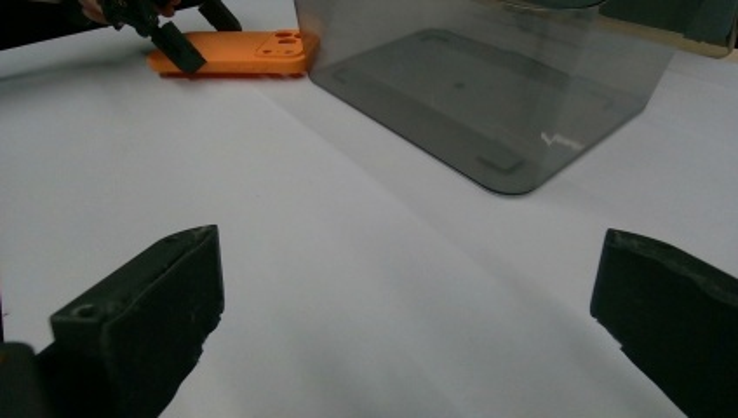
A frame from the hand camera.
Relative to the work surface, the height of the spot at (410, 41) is 2.7 in.
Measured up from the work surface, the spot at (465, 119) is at 1.5 in.
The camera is 5.9 in above the work surface.
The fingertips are 2.6 in off the work surface.
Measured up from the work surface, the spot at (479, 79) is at 2.5 in.
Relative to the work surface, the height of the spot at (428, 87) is 1.8 in.
